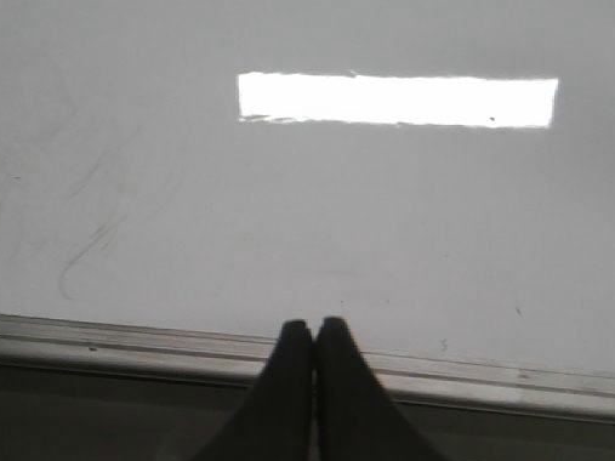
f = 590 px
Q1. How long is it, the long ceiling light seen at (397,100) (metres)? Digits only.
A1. 0.163

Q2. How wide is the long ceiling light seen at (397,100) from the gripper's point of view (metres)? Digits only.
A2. 0.027

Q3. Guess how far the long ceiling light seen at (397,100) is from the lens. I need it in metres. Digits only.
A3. 0.310

